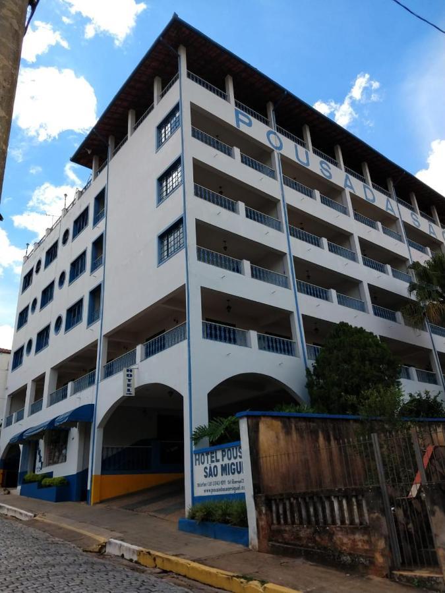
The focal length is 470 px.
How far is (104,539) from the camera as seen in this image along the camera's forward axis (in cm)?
1002

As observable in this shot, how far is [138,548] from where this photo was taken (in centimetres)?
837

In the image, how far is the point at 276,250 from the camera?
18.5 metres

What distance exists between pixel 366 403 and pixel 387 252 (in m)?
14.3

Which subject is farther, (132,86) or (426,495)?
(132,86)

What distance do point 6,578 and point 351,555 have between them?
15.8 feet

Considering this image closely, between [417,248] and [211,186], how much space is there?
1502 centimetres

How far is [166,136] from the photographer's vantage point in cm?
1862

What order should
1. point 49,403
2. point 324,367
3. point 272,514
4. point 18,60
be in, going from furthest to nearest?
1. point 49,403
2. point 324,367
3. point 272,514
4. point 18,60

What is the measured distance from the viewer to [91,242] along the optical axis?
2266 cm

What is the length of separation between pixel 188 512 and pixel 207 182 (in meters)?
12.5

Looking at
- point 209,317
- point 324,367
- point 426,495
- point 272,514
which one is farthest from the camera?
point 209,317

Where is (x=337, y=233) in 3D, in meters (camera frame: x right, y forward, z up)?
(5.77, 23.36, 3.15)

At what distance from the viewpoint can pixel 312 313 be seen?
61.6 ft

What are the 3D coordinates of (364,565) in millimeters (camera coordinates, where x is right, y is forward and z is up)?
(1942, 6395, -3689)

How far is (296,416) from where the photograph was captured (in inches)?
428

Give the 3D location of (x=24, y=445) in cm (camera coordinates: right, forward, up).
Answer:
(-1058, 2497, -799)

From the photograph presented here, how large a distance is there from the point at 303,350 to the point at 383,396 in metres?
4.96

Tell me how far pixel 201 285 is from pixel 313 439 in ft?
20.3

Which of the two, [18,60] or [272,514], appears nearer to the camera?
[18,60]

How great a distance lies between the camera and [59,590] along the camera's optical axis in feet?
19.1

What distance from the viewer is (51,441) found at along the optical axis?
72.9 ft

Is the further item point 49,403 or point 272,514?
point 49,403
